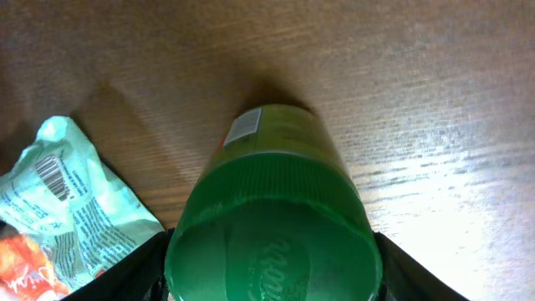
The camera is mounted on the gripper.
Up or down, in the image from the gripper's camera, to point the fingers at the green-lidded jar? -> Up.
